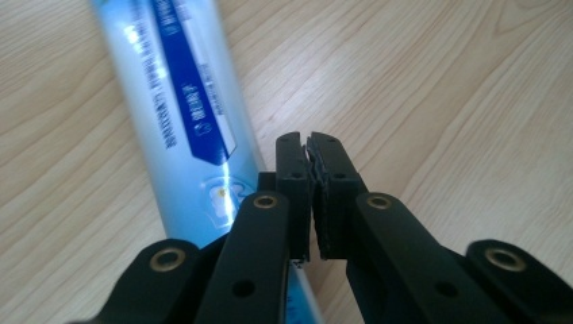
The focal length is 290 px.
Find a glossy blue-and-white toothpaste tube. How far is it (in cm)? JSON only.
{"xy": [180, 114], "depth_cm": 10.2}
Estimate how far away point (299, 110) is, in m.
0.14
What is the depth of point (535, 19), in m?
0.17
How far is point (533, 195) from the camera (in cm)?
13.4
